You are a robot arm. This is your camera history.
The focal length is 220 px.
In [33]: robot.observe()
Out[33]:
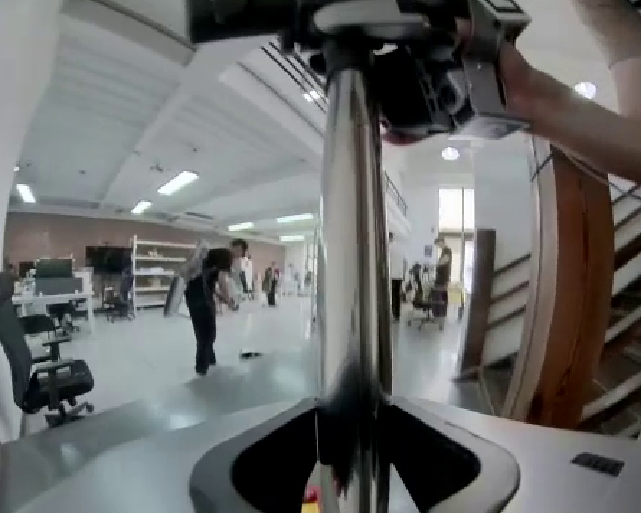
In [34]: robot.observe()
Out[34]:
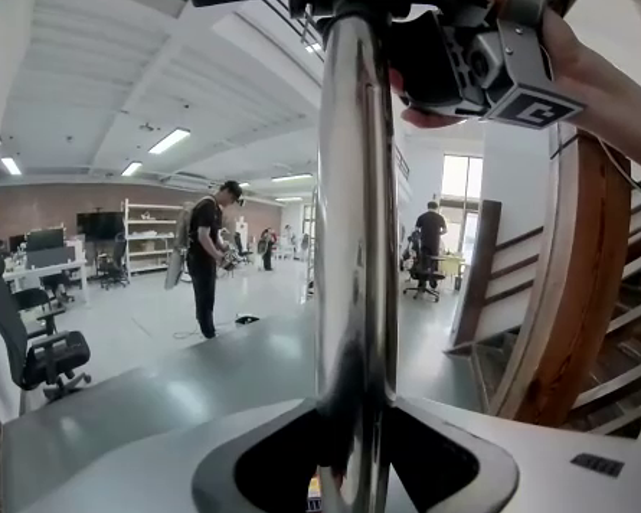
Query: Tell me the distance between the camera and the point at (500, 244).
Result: 1.34 m
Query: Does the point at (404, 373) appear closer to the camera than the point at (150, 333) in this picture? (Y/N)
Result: Y
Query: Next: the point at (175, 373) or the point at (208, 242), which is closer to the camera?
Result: the point at (175, 373)
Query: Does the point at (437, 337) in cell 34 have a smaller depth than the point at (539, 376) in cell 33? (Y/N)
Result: N
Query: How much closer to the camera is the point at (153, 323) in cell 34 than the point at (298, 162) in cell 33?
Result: 0.91 m
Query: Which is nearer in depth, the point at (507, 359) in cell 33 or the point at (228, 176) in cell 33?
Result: the point at (507, 359) in cell 33
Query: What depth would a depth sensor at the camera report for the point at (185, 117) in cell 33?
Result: 2.26 m
